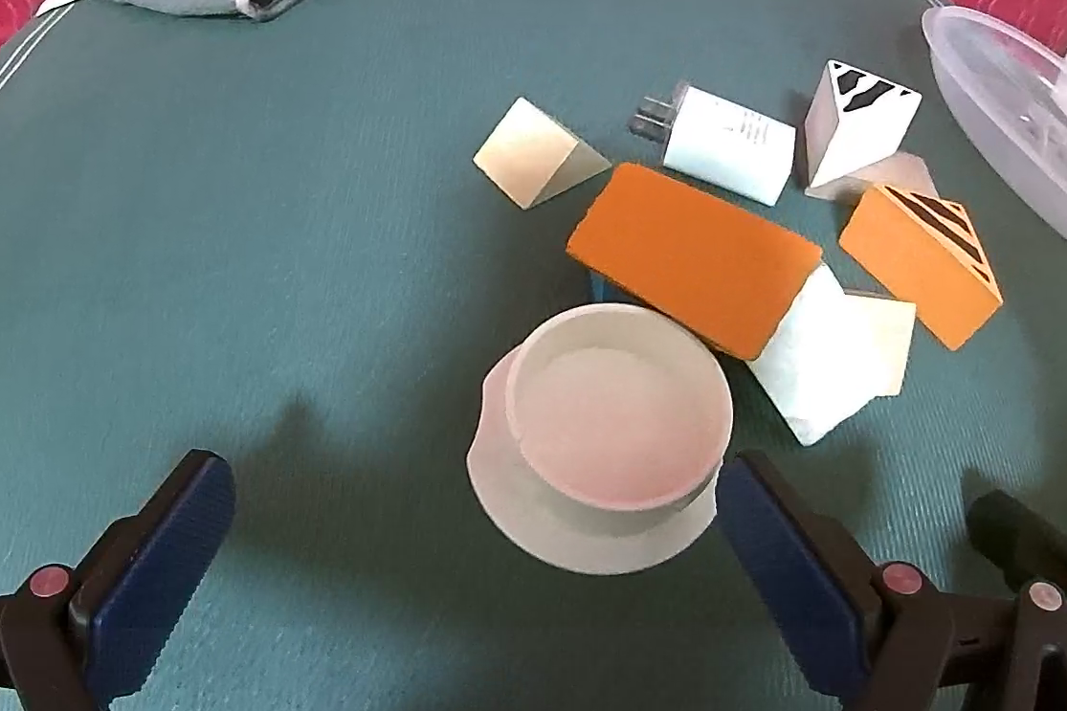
**For a viewer looking at a mirror reflection of this photo, which item sits on the left-hand side, the white plug adapter or the small cream wedge @ column 537, row 149?**
the white plug adapter

**Starting at the middle of the photo, does the path to the orange striped wedge @ column 921, row 261 head towards or away from the right border?**
towards

**To move the white plug adapter toward the middle of the image, do I slide it left or right?**
left

**Viewed in portrait after a clockwise quarter-turn, does the white block @ column 840, row 357 lie toward the top or bottom?**
bottom

**If you number the objects in this photo along a horizontal line so that the small cream wedge @ column 537, row 149 gets a smaller number than the white block @ column 840, row 357, do you start counting from the right or left?**
left

